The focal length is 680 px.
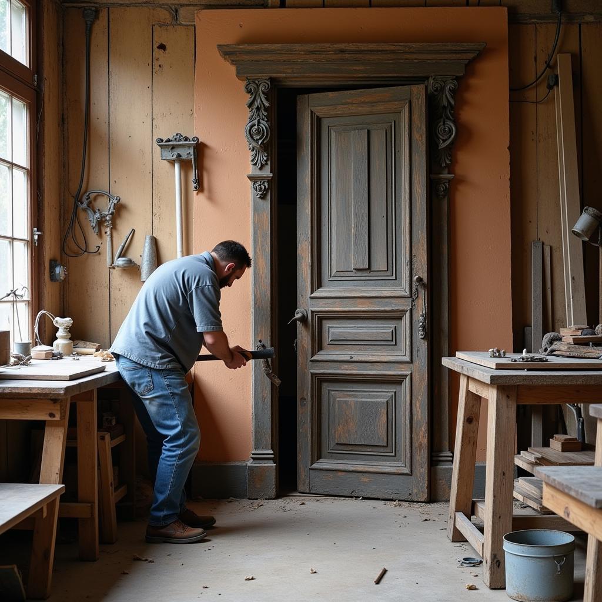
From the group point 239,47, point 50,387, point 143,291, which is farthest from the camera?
point 239,47

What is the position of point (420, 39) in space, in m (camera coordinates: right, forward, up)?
(0.76, 4.36, 1.67)

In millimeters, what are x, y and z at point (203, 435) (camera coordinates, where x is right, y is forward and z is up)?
(-638, 4441, -879)

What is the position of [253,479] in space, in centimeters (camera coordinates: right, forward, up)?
(-31, 439, -115)

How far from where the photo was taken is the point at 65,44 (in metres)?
4.55

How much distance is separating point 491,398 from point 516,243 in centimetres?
183

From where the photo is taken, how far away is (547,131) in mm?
4504

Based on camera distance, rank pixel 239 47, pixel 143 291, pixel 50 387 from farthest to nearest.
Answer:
pixel 239 47
pixel 143 291
pixel 50 387

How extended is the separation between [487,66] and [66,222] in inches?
115

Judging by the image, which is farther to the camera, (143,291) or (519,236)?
(519,236)

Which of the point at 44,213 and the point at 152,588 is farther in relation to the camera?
the point at 44,213

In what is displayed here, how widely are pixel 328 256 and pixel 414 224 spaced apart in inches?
23.1

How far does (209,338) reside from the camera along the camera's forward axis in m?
3.53

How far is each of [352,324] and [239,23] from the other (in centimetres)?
207

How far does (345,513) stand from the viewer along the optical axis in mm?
4105

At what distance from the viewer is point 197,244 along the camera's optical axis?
14.6 ft

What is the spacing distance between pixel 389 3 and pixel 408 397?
2.55 meters

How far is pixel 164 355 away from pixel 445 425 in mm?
1907

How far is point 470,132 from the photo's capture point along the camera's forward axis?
172 inches

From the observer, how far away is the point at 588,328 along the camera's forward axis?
3.43m

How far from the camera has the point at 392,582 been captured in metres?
3.05

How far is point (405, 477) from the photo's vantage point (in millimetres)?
4344

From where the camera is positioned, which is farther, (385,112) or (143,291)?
(385,112)
